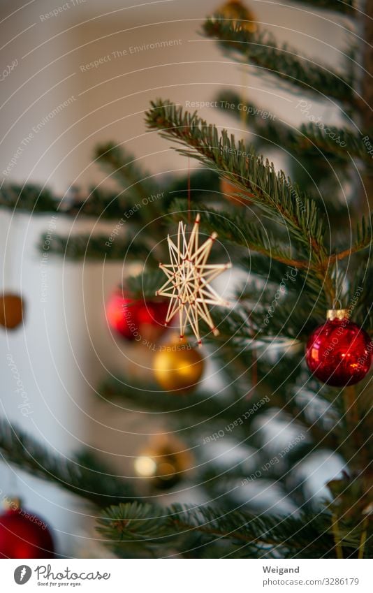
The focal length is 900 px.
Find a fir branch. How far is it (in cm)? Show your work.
Position in the image: (219, 528)
Opposite edges: (100, 520), (332, 540)
Span in the image = sqrt((332 - 100)^2 + (540 - 520)^2) = 233 px
Physical span: about 17.5 cm
Distance from the camera = focal length * physical span / span in the image = 900 * 17.5 / 233 = 67.6 cm
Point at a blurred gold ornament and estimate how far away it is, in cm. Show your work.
Position in the image: (163, 462)
Opposite edges: (137, 475), (187, 450)
Span in the image = sqrt((187 - 137)^2 + (475 - 450)^2) = 56 px
Physical span: about 6.6 cm
Distance from the camera = focal length * physical span / span in the image = 900 * 6.6 / 56 = 106.1 cm
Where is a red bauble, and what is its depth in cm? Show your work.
Position in the image: (136, 317)
Opposite edges: (106, 309), (165, 325)
Span in the image = sqrt((165 - 106)^2 + (325 - 309)^2) = 61 px
Physical span: about 6.1 cm
Distance from the camera = focal length * physical span / span in the image = 900 * 6.1 / 61 = 90.0 cm
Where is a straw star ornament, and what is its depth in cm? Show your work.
Position in the image: (191, 280)
Opposite edges: (198, 214), (199, 344)
Span in the image = sqrt((199 - 198)^2 + (344 - 214)^2) = 130 px
Physical span: about 10.4 cm
Distance from the camera = focal length * physical span / span in the image = 900 * 10.4 / 130 = 72.0 cm
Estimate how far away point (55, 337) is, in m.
1.416
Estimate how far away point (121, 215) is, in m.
0.887
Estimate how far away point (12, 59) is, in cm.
128.0
